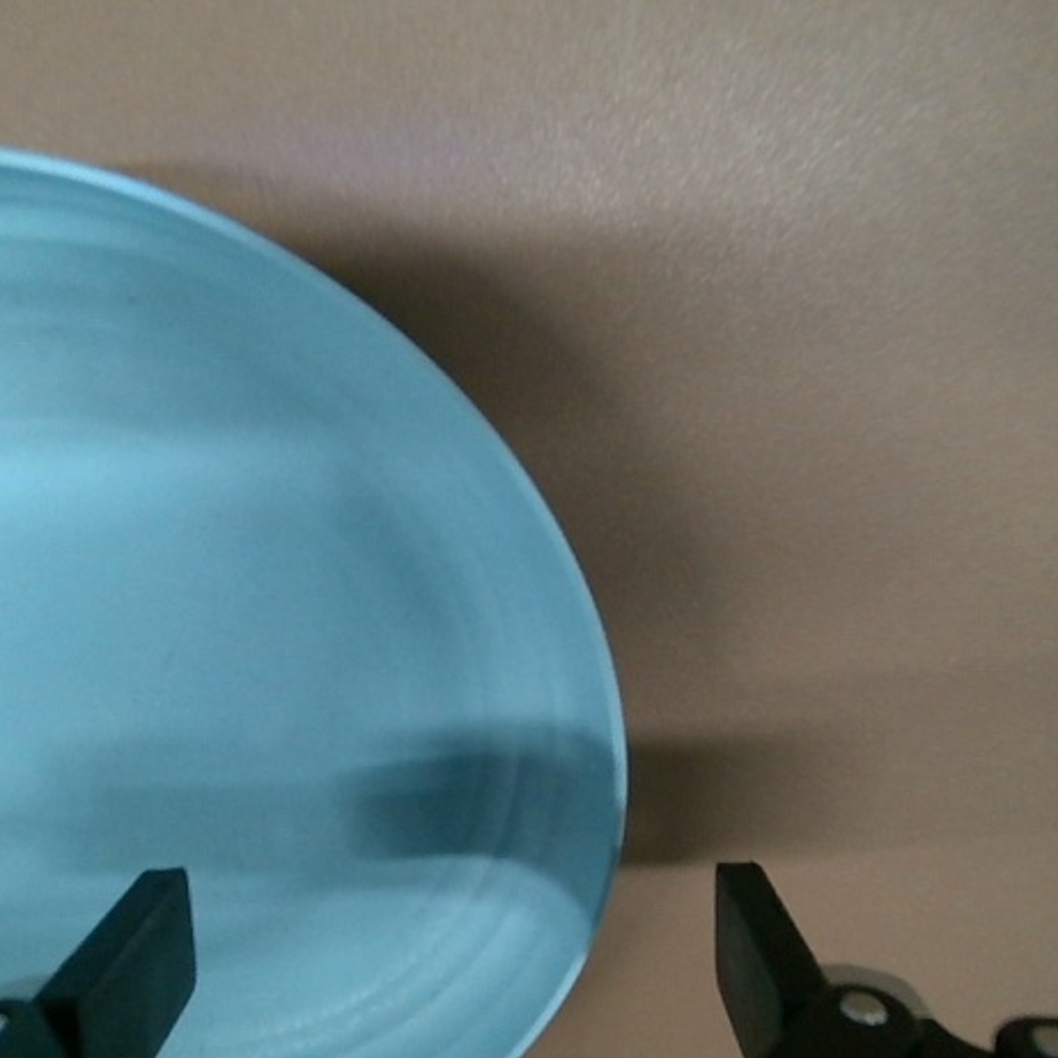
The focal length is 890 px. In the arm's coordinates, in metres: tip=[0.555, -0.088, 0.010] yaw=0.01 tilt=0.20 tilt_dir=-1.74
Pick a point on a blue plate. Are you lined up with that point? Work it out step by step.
Blue plate: pixel (166, 572)
Where the gripper would land: (461, 844)
Error right in the picture: about -0.052 m
Error up in the picture: about 0.056 m
Picture right, in the arm's axes = (cos(yaw), sin(yaw)) = (cos(0.01), sin(0.01)) = (1.000, 0.010)
Picture up, in the arm's axes = (-sin(yaw), cos(yaw)) = (-0.010, 1.000)
Move = error right * picture right + error up * picture up = -0.052 * (1.000, 0.010) + 0.056 * (-0.010, 1.000) = (-0.053, 0.055) m
Goal = tip + move = (0.555, -0.088) + (-0.053, 0.055) = (0.502, -0.033) m
Distance to move = sqrt((-0.053)^2 + 0.055^2) = 0.076 m
Lined up (within 0.02 m)? 0.076 >= 0.02, so no
